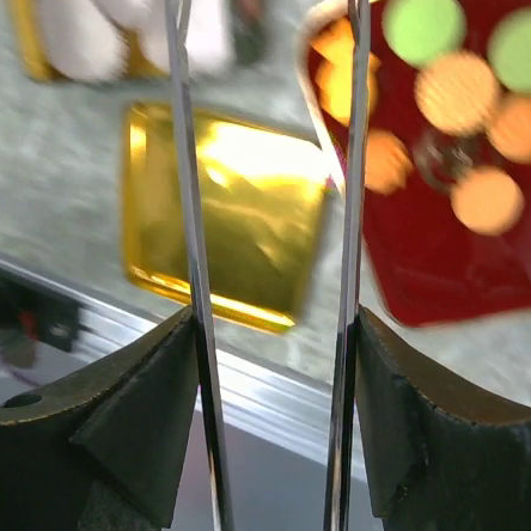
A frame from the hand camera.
Input: what sideways direction should the round orange cookie at (487, 200) move in to be centred in the image horizontally?
Output: left
Input: As pictured, are the gripper fingers to the right or the left of the green cookie at (422, 22)?
Output: left
Input: From the wrist camera's view, toward which side should the red tray at (441, 273) be moved to get in line with the gripper?
Output: left
